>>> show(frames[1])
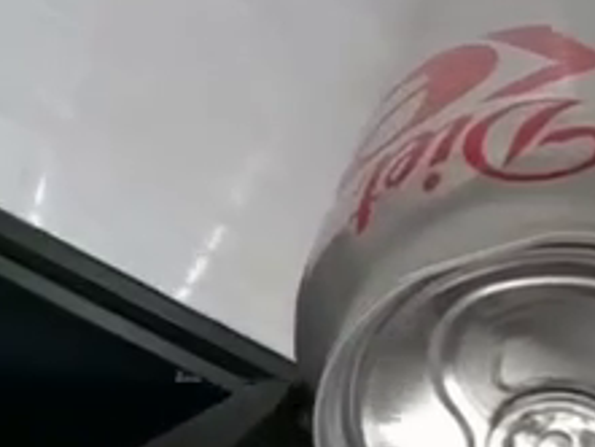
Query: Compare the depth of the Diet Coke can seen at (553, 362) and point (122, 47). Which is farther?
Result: point (122, 47)
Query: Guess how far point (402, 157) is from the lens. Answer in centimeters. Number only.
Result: 10.9
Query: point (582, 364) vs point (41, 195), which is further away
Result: point (41, 195)
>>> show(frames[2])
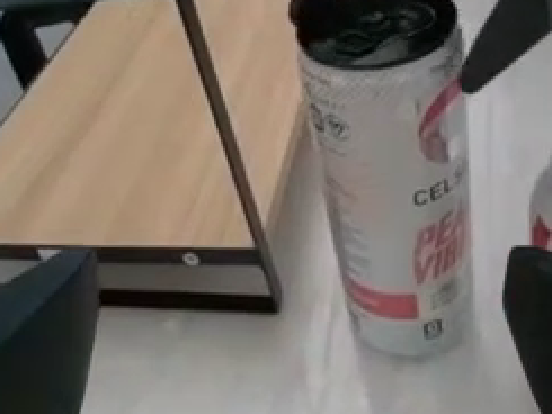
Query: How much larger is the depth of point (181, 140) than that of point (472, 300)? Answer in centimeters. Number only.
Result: 8.3
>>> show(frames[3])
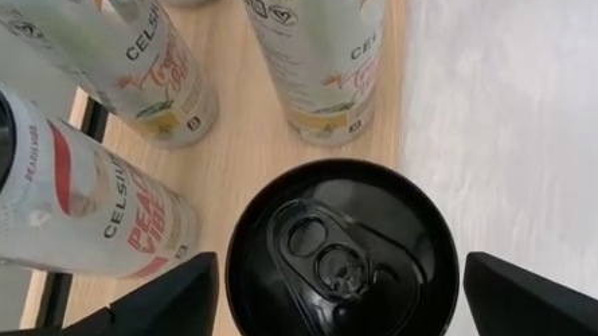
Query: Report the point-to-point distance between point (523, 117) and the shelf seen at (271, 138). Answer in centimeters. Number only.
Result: 17.5
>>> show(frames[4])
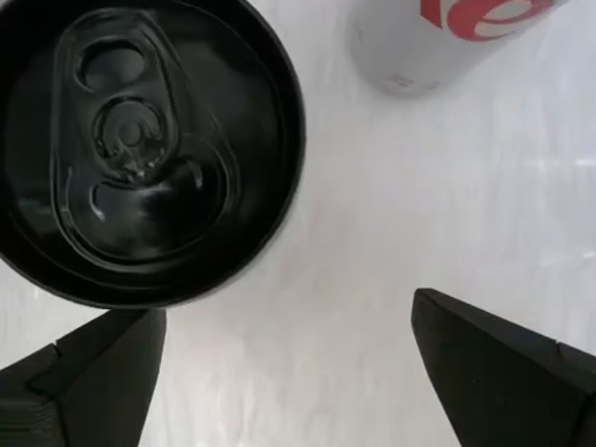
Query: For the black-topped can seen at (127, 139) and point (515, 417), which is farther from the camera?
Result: black-topped can seen at (127, 139)
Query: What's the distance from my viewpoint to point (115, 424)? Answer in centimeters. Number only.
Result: 7.3
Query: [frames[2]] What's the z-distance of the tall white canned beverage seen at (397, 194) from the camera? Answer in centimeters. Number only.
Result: 26.6
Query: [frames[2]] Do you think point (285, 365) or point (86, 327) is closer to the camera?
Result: point (86, 327)
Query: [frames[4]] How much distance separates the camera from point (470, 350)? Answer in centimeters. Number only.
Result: 8.7
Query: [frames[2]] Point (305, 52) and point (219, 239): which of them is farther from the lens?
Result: point (219, 239)
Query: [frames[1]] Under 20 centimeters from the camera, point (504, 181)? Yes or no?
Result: Yes
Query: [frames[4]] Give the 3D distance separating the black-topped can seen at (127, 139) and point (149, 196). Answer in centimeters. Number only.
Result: 1.5
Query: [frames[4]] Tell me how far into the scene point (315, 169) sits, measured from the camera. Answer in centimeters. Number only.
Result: 23.4
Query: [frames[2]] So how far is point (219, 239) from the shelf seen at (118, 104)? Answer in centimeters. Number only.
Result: 15.5
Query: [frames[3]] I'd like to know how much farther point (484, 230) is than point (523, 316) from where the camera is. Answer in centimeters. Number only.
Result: 19.9
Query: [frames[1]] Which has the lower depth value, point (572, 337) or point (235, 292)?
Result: point (572, 337)
